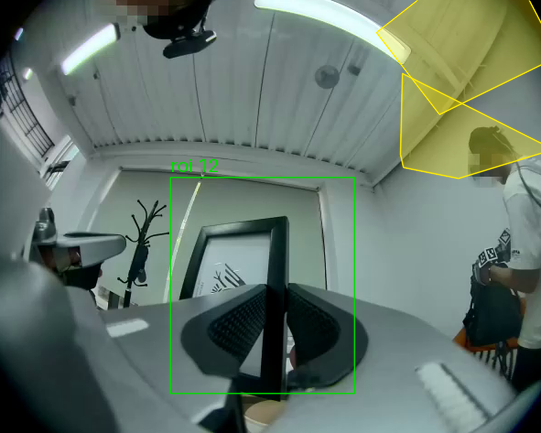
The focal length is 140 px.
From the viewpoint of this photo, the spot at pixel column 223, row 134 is 1.6 m away.
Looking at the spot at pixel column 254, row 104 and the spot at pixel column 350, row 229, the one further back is the spot at pixel column 350, row 229.
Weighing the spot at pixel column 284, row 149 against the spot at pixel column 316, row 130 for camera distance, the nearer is the spot at pixel column 316, row 130.
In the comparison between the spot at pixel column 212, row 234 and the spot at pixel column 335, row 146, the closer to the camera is the spot at pixel column 212, row 234.
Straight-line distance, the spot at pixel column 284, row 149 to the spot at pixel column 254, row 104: 0.7 m.
